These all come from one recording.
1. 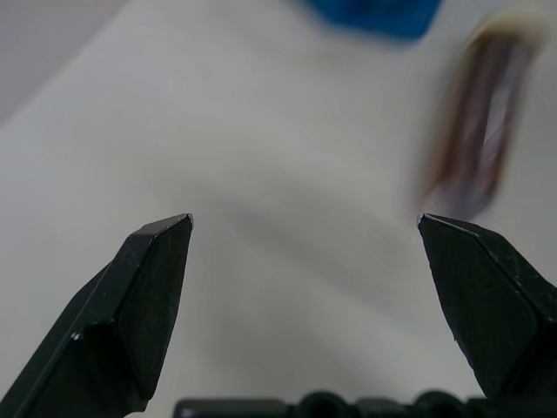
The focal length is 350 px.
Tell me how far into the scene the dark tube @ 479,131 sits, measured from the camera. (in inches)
6.1
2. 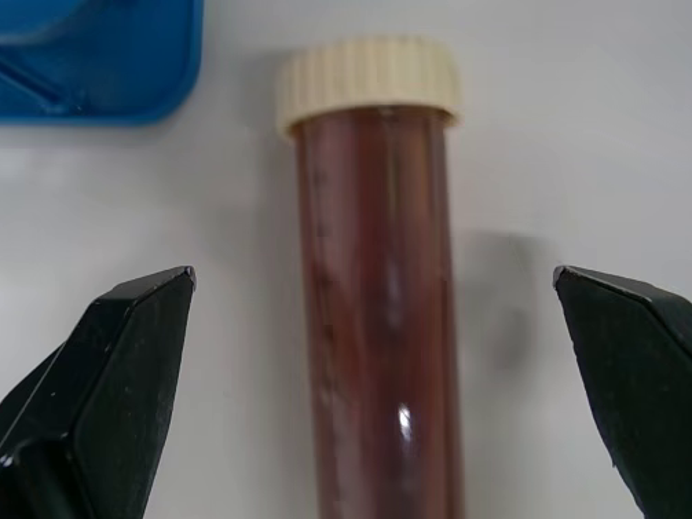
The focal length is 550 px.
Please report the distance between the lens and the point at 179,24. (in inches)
4.4
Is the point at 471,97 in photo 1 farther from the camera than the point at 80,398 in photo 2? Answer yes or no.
Yes.
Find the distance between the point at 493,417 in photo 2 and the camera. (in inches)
4.3
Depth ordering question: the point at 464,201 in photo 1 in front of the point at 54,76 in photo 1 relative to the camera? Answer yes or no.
Yes.
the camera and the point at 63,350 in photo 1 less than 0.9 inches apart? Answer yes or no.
No.
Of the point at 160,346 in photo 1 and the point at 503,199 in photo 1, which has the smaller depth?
point at 160,346 in photo 1
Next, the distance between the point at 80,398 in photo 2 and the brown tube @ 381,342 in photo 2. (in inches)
1.9
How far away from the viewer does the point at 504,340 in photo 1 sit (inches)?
2.6
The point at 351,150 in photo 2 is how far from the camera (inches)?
3.7
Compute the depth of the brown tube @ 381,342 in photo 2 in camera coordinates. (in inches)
3.7
